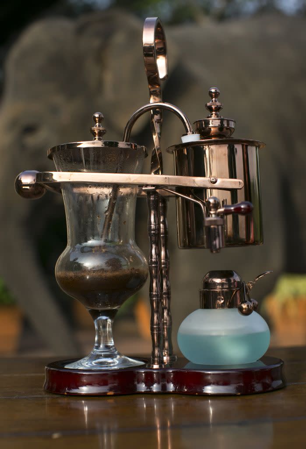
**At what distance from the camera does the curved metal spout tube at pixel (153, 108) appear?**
122.6 centimetres

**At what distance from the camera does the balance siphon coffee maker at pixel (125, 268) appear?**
115.0 centimetres

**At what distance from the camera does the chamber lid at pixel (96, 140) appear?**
118.2 centimetres

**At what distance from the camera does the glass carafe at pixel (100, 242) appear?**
115.6 centimetres

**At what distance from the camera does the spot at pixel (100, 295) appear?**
115.5 centimetres

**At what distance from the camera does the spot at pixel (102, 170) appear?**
116.6 centimetres

